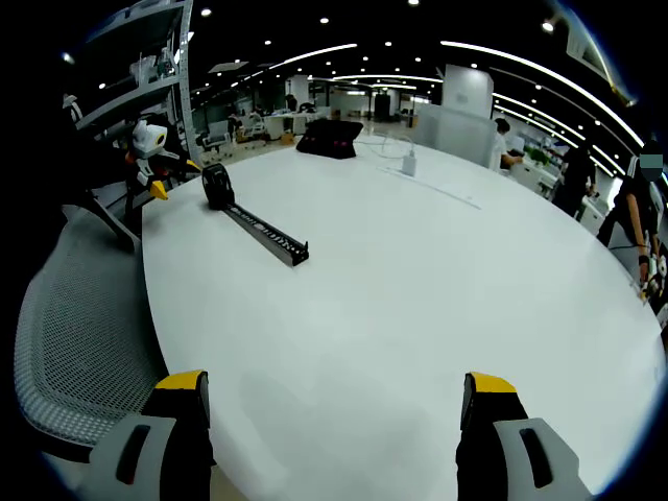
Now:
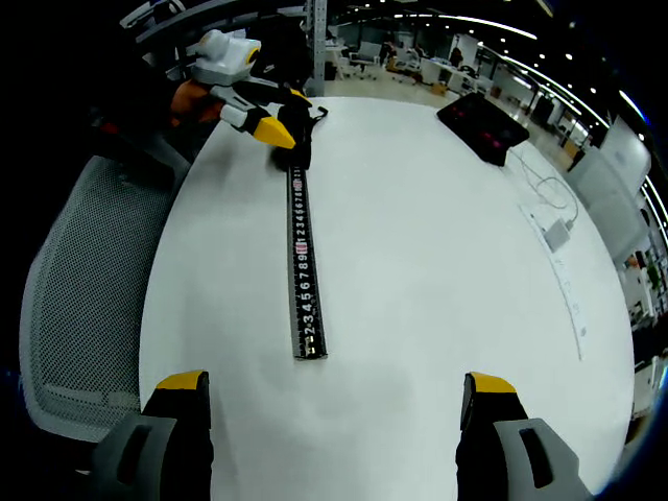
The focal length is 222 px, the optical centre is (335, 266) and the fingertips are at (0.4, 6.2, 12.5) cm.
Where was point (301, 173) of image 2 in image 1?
[233, 205]
